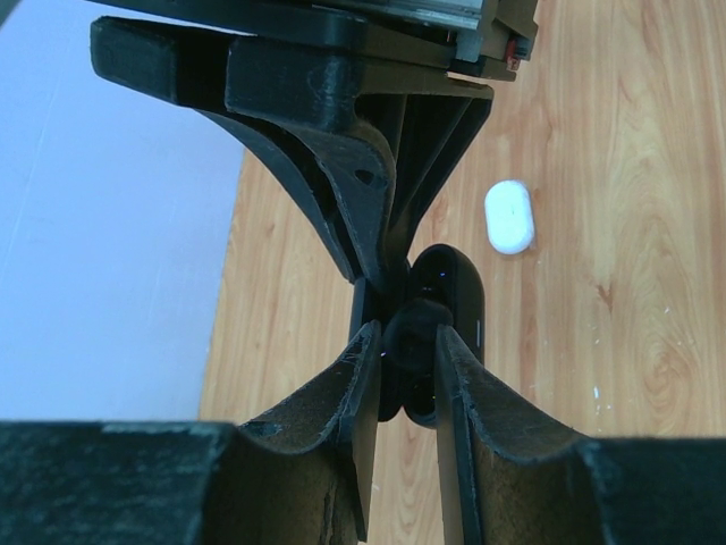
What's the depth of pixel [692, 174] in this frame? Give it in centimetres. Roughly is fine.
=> 35
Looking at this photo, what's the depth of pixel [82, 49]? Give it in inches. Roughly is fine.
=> 23
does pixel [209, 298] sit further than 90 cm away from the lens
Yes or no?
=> no
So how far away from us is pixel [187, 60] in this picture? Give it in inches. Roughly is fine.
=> 3
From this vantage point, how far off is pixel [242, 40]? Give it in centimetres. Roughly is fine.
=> 8
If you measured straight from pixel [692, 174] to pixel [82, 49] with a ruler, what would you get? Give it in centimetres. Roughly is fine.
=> 64
